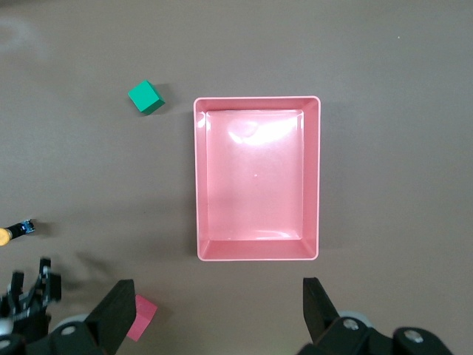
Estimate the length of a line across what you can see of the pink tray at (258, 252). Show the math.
True span ≈ 32.4 cm
Edges: (257, 97), (257, 260)
Span in pixels = 260 - 97 = 163 px
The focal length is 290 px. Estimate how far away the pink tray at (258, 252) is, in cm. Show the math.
Depth = focal length × true span / span in pixels = 290 × 32.4 / 163 = 57.6 cm
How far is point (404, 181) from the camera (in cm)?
64.4
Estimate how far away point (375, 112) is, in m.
0.630
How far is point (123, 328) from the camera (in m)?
0.135
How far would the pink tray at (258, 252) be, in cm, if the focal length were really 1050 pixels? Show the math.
Depth = focal length × true span / span in pixels = 1050 × 32.4 / 163 = 208.7 cm
